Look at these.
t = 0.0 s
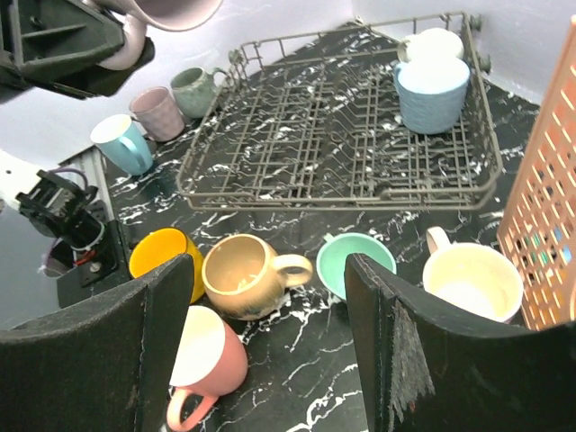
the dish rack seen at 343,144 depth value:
631 mm
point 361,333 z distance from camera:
122 mm
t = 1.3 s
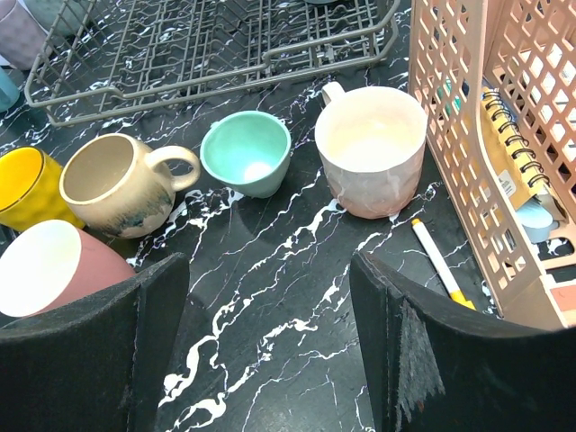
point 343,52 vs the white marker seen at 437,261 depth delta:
156 mm
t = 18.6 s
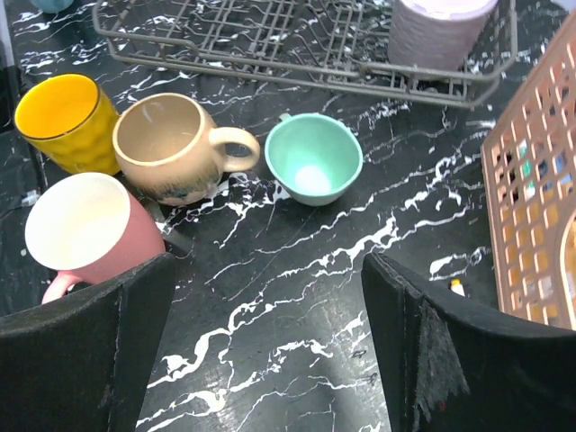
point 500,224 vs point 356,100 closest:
point 500,224
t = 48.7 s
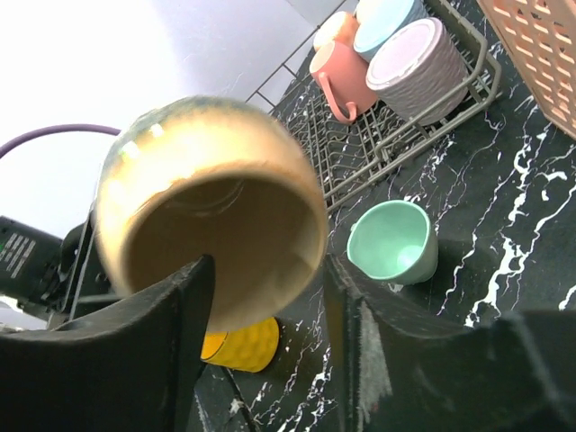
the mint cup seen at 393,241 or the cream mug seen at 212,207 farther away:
the mint cup
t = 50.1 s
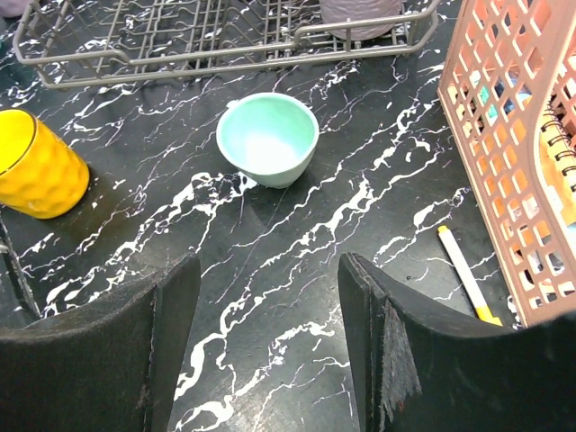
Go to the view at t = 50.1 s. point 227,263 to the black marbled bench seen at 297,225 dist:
75 mm
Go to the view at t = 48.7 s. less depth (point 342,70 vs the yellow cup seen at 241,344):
the yellow cup seen at 241,344
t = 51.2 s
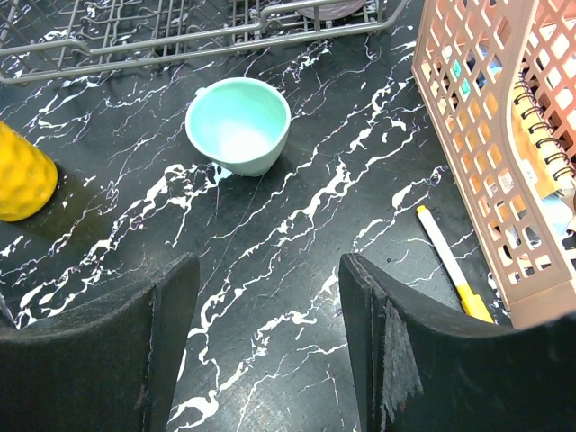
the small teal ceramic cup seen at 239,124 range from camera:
348 mm
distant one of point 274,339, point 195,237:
point 195,237
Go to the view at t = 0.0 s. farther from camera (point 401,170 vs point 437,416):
point 401,170
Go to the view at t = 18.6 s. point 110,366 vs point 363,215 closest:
point 110,366
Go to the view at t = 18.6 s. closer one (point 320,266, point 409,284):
point 409,284
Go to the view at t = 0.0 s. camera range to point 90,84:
269 mm
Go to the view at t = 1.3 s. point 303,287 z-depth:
327 mm
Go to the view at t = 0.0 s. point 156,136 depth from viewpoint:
774 mm
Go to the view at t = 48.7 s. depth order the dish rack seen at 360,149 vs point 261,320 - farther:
the dish rack seen at 360,149
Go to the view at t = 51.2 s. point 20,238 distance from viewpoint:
364 mm
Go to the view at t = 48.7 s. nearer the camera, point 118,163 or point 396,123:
point 118,163
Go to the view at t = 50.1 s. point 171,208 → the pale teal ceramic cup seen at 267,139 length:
123 mm
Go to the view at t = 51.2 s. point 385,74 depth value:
372 mm
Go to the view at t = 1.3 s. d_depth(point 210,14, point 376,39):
128 mm
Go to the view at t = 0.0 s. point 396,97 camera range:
674 mm
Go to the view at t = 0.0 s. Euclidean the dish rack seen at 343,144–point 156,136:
416 mm
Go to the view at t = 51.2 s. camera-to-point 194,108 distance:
317 mm
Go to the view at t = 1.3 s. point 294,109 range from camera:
433 mm
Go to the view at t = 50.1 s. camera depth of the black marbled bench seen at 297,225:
338 mm
